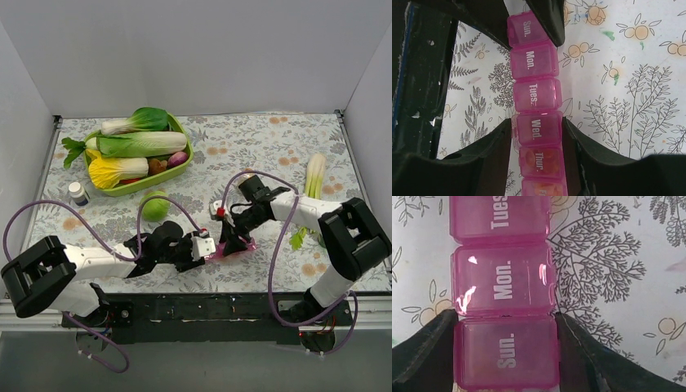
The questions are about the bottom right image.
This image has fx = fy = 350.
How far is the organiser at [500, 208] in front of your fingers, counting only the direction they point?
26 millimetres.
